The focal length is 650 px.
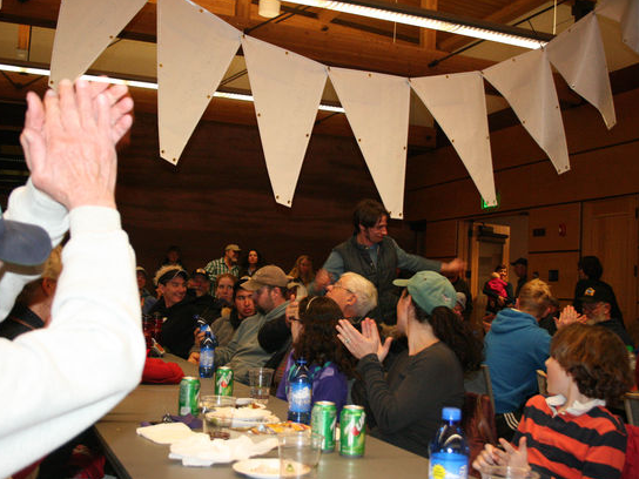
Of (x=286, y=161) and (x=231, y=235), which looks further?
(x=231, y=235)

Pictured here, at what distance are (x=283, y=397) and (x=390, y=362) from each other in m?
0.55

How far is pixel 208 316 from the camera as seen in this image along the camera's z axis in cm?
519

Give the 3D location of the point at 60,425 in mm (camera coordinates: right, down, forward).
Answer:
(-312, 224, 783)

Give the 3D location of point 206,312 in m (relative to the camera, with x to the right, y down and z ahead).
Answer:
(-0.90, 0.59, 5.18)

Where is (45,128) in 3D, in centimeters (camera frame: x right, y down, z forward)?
(-38, -15, 89)

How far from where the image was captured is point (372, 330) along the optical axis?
2298 millimetres

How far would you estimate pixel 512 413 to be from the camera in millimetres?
3104

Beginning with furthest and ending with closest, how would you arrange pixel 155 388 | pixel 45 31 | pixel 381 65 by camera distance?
1. pixel 45 31
2. pixel 381 65
3. pixel 155 388

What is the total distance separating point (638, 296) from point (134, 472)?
611 cm

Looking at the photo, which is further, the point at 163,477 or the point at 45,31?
the point at 45,31

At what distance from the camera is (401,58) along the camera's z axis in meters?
6.84

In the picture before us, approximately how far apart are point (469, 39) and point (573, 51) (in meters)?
4.30

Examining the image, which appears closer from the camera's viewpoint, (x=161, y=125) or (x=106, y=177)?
(x=106, y=177)

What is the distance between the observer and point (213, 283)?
8.40 m

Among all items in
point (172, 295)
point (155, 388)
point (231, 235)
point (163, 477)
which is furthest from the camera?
point (231, 235)

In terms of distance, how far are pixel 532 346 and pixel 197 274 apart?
365 cm

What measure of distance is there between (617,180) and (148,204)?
6319mm

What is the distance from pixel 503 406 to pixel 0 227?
9.94 ft

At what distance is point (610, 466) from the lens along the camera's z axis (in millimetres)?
1742

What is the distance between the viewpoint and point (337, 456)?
177 centimetres

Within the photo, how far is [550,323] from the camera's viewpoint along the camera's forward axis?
4.68m

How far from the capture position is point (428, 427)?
2187 millimetres
